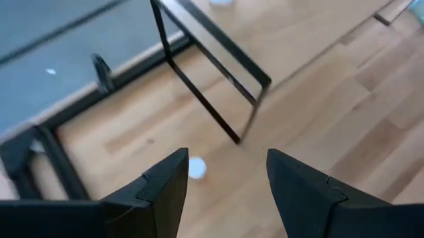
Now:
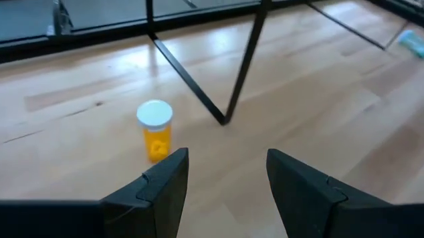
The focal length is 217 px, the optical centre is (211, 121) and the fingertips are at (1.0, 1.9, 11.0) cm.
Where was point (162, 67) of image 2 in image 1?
[186, 97]
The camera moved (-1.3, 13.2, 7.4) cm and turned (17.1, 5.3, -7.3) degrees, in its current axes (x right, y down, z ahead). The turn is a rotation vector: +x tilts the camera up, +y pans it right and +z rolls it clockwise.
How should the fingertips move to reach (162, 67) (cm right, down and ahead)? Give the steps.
Same point in image 1: (186, 97)
Lens distortion: small
Without the rotation = (186, 97) rotated by (-17.1, -5.3, 7.3) degrees = (164, 158)
Disparity in y = 158 - 67 = 91 px
Pixels from centre = 158 - 121 = 37 px
Depth = (focal length * move down - pixels from centre * move ahead) / disparity = (217 * 13.2 - 37 * 7.4) / 91 = (2864.4 - 273.8) / 91 = 2590.6 / 91 = 28.5 cm
Right of the camera = (x - centre x) * depth / focal length = (162 - 211) * 28.5 / 217 = -6.4 cm
Down from the camera = (y - centre y) * depth / focal length = (67 - 121) * 28.5 / 217 = -7.1 cm
From the fingertips = (right, down, depth) - fingertips = (-6.4, -7.1, 28.5) - (1.0, 1.9, 11.0) = (-7.4, -9.0, 17.5) cm
Would closing now pinch that exact spot? no
